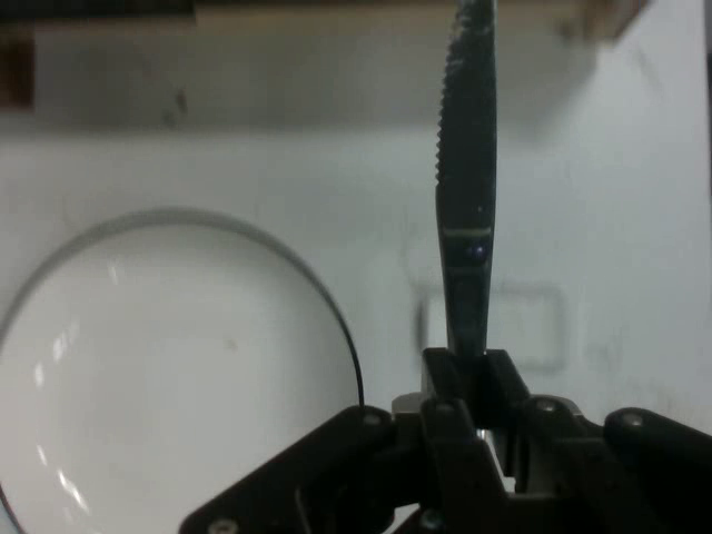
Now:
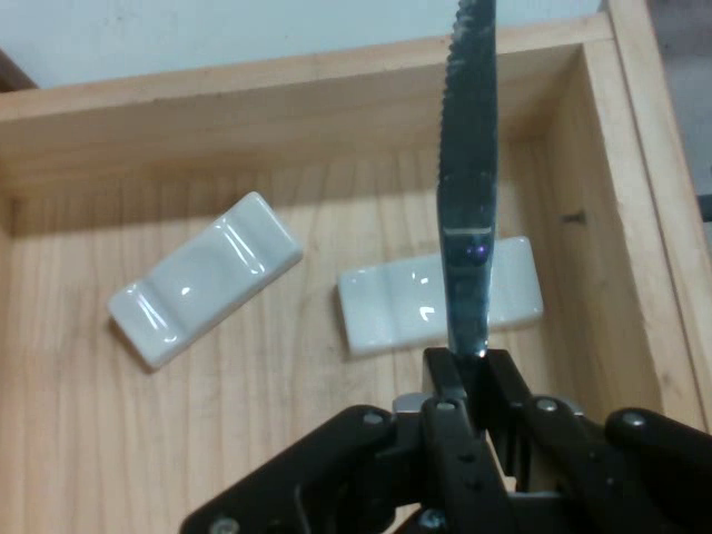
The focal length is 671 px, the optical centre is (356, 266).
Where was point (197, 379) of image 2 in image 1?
out of view
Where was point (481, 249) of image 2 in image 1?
moved
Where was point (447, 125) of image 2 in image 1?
moved
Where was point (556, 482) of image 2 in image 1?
on the gripper
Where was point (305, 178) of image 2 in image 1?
out of view
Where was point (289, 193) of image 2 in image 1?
out of view
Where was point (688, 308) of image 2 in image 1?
out of view
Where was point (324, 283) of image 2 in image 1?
out of view
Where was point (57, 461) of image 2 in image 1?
out of view
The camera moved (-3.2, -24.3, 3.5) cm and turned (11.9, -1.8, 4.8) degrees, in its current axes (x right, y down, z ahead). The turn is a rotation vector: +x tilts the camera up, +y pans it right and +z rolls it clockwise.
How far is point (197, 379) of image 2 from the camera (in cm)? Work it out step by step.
In image 1: out of view, so can't triangulate
Estimated depth ≈ 38.5 cm
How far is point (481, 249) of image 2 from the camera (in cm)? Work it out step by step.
In image 1: it moved, so can't triangulate
Estimated depth ≈ 16.7 cm
